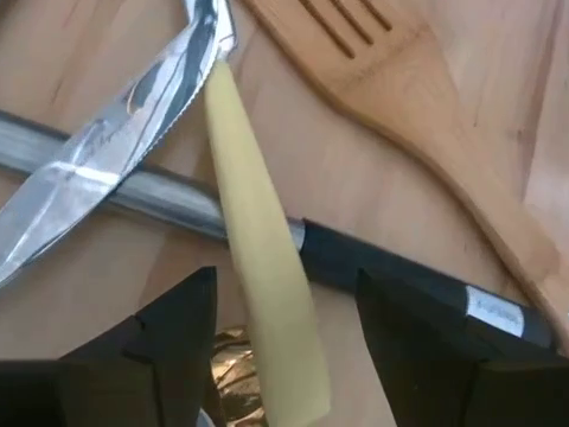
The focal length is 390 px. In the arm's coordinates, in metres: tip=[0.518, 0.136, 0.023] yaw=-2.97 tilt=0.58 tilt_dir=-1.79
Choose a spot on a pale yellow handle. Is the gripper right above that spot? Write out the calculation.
Pale yellow handle: pixel (260, 285)
Going straight down, the gripper lands at: (293, 280)
Error right in the image: about -0.010 m
Error up in the image: about -0.001 m
Image right, in the arm's axes = (cos(yaw), sin(yaw)) = (cos(-2.97), sin(-2.97)) = (-0.985, -0.171)
Image up, in the arm's axes = (-sin(yaw), cos(yaw)) = (0.171, -0.985)
Move = error right * image right + error up * image up = -0.010 * (-0.985, -0.171) + (-0.001) * (0.171, -0.985) = (0.010, 0.003) m
Target = tip + move = (0.518, 0.136) + (0.010, 0.003) = (0.528, 0.139) m
Distance to move = sqrt(0.010^2 + 0.003^2) = 0.010 m
Lined up (within 0.02 m)? 0.010 < 0.02, so yes
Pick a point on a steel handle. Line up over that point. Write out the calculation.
Steel handle: pixel (166, 203)
Going straight down, the gripper lands at: (293, 280)
Error right in the image: about -0.036 m
Error up in the image: about 0.023 m
Image right, in the arm's axes = (cos(yaw), sin(yaw)) = (cos(-2.97), sin(-2.97)) = (-0.985, -0.171)
Image up, in the arm's axes = (-sin(yaw), cos(yaw)) = (0.171, -0.985)
Move = error right * image right + error up * image up = -0.036 * (-0.985, -0.171) + 0.023 * (0.171, -0.985) = (0.039, -0.016) m
Target = tip + move = (0.518, 0.136) + (0.039, -0.016) = (0.557, 0.120) m
Distance to move = sqrt(0.039^2 + (-0.016)^2) = 0.042 m
Lined up already (within 0.02 m)? 0.042 >= 0.02, so no
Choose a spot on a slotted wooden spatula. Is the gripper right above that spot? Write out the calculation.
Slotted wooden spatula: pixel (449, 141)
Going straight down, the gripper lands at: (293, 280)
Error right in the image: about 0.075 m
Error up in the image: about 0.057 m
Image right, in the arm's axes = (cos(yaw), sin(yaw)) = (cos(-2.97), sin(-2.97)) = (-0.985, -0.171)
Image up, in the arm's axes = (-sin(yaw), cos(yaw)) = (0.171, -0.985)
Move = error right * image right + error up * image up = 0.075 * (-0.985, -0.171) + 0.057 * (0.171, -0.985) = (-0.064, -0.069) m
Target = tip + move = (0.518, 0.136) + (-0.064, -0.069) = (0.454, 0.067) m
Distance to move = sqrt((-0.064)^2 + (-0.069)^2) = 0.094 m
Lined up (within 0.02 m)? 0.094 >= 0.02, so no
